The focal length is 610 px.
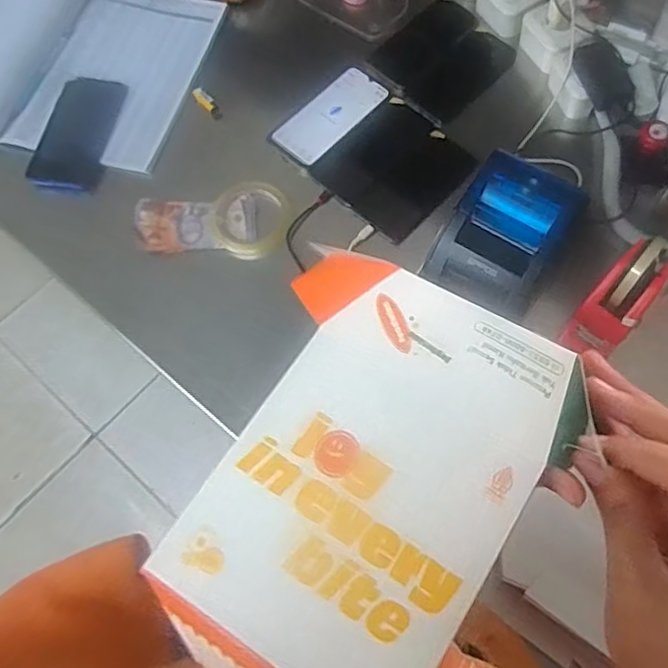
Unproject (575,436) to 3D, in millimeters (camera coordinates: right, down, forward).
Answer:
(102, 42, 243)

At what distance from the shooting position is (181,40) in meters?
0.87

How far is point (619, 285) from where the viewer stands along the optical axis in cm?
60.0

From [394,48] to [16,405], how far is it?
112.7 cm

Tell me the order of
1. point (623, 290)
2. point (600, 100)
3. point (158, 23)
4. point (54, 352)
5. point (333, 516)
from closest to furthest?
point (333, 516) → point (623, 290) → point (600, 100) → point (158, 23) → point (54, 352)

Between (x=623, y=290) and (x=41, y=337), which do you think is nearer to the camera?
(x=623, y=290)

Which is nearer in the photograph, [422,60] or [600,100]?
[600,100]

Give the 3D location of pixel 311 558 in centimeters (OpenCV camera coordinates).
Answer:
(-0.4, 8.0, 23.7)

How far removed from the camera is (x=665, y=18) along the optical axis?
27.85 inches

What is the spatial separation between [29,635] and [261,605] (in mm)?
150

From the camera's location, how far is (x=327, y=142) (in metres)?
0.78

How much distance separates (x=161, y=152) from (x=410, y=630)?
733 millimetres

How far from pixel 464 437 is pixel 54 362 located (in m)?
1.41

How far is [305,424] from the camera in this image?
254 millimetres

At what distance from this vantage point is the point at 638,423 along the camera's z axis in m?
0.24

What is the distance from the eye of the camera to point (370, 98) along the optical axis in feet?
2.61

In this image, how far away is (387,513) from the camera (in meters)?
0.24

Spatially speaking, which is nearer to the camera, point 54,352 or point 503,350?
point 503,350

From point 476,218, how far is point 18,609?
19.68 inches

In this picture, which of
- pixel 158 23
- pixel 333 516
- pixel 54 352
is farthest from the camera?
pixel 54 352

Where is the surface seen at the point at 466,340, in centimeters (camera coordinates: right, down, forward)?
(5.9, 0.1, 25.4)

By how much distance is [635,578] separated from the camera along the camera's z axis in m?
0.24

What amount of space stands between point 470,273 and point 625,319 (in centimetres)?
17.5
